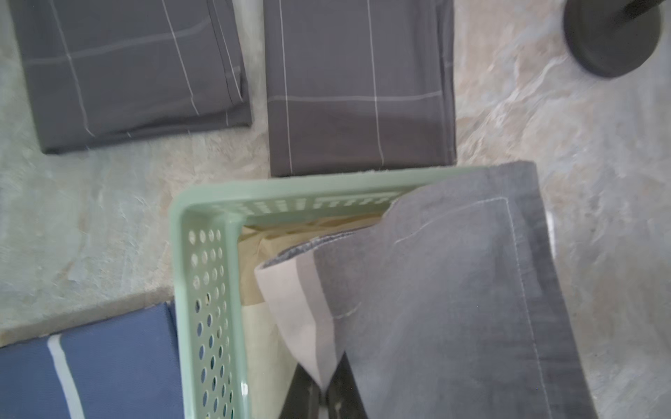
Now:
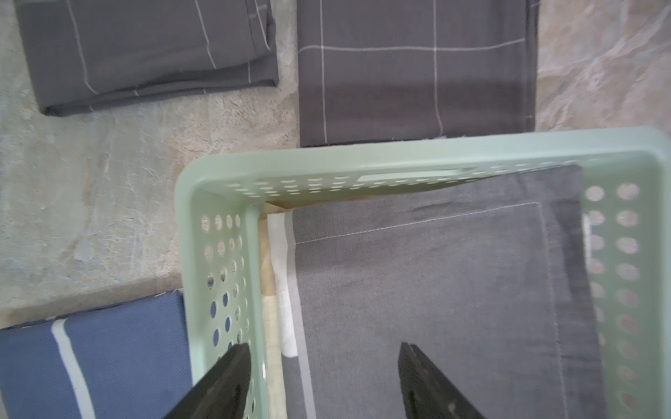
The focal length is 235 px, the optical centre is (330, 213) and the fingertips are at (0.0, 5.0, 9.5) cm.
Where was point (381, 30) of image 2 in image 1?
[332, 85]
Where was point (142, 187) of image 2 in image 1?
[133, 213]
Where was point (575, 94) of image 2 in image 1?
[486, 130]
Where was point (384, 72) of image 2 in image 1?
[337, 117]
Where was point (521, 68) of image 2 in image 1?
[441, 113]
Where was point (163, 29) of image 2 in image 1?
[153, 84]
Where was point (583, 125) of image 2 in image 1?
[494, 153]
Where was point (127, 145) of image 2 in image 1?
[119, 177]
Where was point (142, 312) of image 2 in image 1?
[132, 323]
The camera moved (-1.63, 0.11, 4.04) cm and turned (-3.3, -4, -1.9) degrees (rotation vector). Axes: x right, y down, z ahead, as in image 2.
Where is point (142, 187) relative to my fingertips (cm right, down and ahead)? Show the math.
Same point in image 1: (133, 213)
Lens distortion: small
With the camera's turn undone = (133, 213) rotated by (3.3, 4, 1.9) degrees = (159, 194)
Parallax in x = 159 - 142 = 17 px
Pixels from centre = 159 - 330 = -171 px
Depth = (focal length * move right - pixels from centre * move ahead) / parallax = (235 * (-1.63) - (-171) * 4.04) / 17 = (-383.05 - (-690.84)) / 17 = 307.79 / 17 = 18.1 cm
Right of the camera = (x - centre x) * depth / focal length = (142 - 330) * 18.1 / 235 = -14.5 cm
Down from the camera = (y - centre y) * depth / focal length = (187 - 213) * 18.1 / 235 = -2.0 cm
Offset = (right, down, depth) - fingertips = (-14.5, -2.0, 18.1) - (0.0, 5.0, 9.5) = (-14.5, -7.0, 8.6) cm
Would closing now pinch that exact spot? no
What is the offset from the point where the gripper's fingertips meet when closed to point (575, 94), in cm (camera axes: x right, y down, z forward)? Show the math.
Same point in image 1: (486, 130)
Lens distortion: small
With the camera's turn undone = (486, 130) rotated by (3.3, 4, 1.9) degrees = (518, 116)
Parallax in x = 518 - 575 = -57 px
Pixels from centre = 518 - 330 = 188 px
Depth = (focal length * move right - pixels from centre * move ahead) / parallax = (235 * (-1.63) - 188 * 4.04) / (-57) = (-383.05 - 759.52) / (-57) = -1142.57 / (-57) = 20.0 cm
Right of the camera ≈ 21.0 cm
Down from the camera ≈ -9.5 cm
Offset = (right, down, depth) - fingertips = (21.0, -9.5, 20.0) - (0.0, 5.0, 9.5) = (21.0, -14.5, 10.5) cm
Would closing now pinch that exact spot? no
